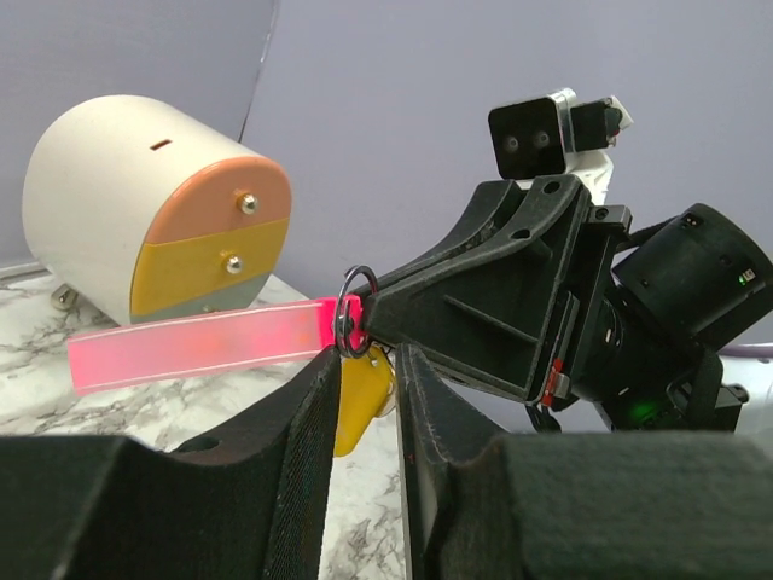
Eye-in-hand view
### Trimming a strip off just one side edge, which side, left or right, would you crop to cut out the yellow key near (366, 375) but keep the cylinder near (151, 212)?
right

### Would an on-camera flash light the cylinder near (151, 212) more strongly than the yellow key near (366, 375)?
no

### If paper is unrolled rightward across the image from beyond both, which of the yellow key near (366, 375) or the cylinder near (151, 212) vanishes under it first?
the cylinder

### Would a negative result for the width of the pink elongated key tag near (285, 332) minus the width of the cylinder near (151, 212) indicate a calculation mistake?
no

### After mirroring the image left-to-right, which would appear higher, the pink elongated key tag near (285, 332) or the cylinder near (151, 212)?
the cylinder

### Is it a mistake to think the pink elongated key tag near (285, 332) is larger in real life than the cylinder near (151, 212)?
yes

